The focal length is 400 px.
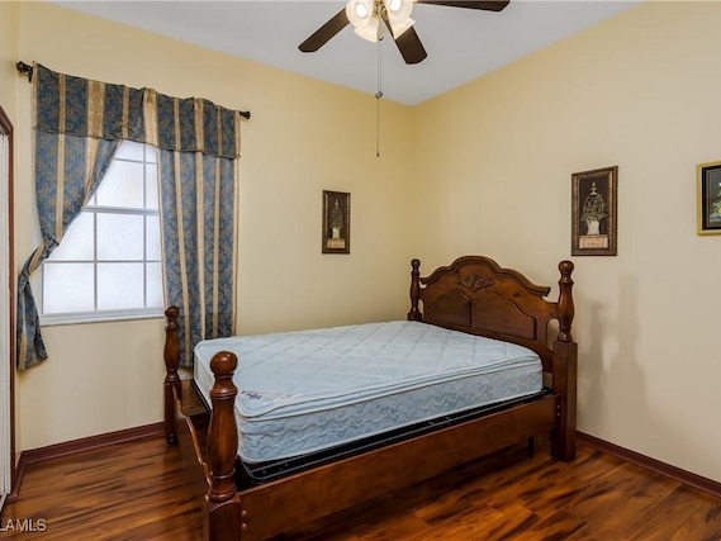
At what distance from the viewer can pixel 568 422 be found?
2.49 meters

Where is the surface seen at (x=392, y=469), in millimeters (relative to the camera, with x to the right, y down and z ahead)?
(147, 917, 1851)

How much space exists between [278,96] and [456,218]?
189cm

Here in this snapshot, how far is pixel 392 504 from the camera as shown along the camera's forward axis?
2082 millimetres

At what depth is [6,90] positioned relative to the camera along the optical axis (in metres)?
2.20

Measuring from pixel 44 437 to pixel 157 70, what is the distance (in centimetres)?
256

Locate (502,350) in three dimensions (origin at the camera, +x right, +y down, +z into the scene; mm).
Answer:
(886, 498, 2498)

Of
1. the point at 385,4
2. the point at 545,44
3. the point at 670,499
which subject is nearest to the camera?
the point at 385,4

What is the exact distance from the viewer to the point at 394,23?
6.14ft

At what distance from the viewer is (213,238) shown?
9.87 ft

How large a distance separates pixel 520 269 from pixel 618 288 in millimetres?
729

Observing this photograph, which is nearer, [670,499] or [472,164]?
[670,499]

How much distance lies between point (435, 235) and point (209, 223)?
6.82 ft

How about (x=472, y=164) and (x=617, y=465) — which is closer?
(x=617, y=465)

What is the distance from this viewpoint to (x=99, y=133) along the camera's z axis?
2625 mm

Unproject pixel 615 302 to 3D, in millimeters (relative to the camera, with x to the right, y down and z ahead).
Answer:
(1664, 207, 2606)

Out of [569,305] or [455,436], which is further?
[569,305]

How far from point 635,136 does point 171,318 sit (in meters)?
3.18

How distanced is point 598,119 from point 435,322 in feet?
6.31

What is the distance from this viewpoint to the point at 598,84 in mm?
2672

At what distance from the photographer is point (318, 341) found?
109 inches

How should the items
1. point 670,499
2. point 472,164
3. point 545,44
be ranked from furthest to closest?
1. point 472,164
2. point 545,44
3. point 670,499

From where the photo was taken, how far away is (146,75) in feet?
9.26
